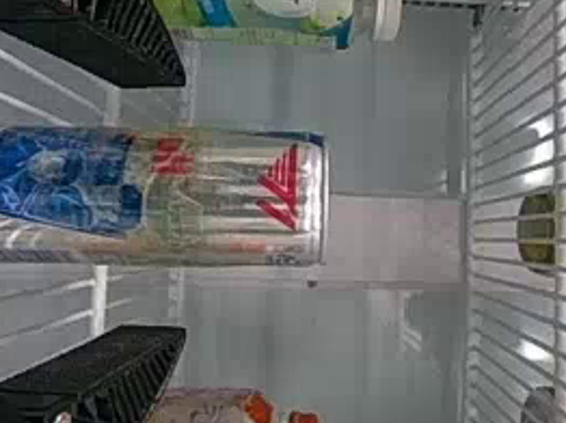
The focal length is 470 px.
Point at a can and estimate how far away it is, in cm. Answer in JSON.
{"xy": [197, 197], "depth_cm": 16.2}
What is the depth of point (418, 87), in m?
0.473
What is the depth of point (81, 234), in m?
0.161
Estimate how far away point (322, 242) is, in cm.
17.5
